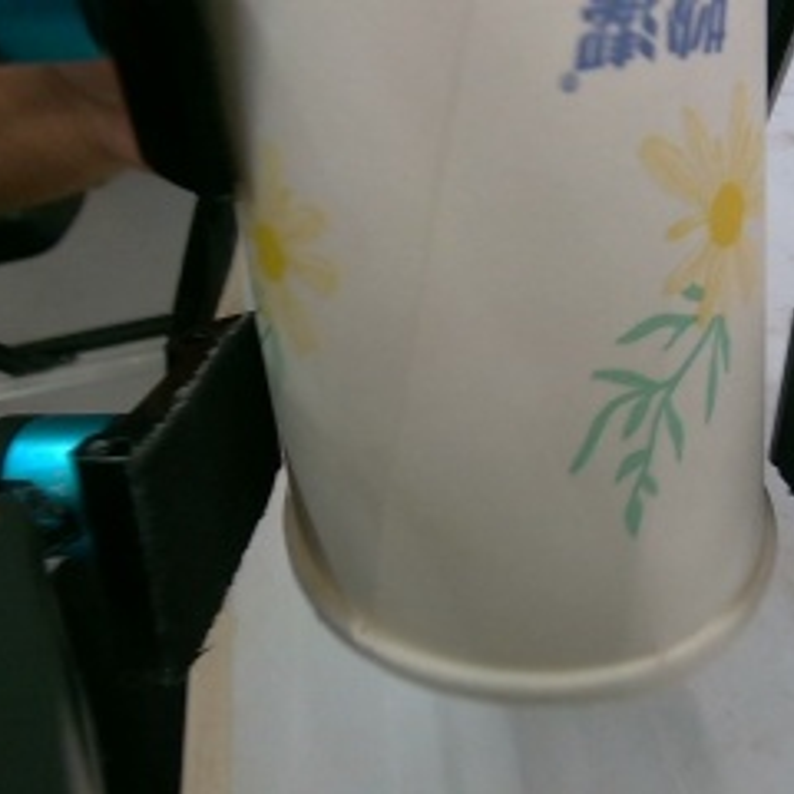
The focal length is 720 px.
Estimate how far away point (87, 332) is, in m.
1.471
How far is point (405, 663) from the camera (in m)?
0.101
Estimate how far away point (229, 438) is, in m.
0.096
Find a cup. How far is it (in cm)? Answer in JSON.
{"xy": [501, 147], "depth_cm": 7.7}
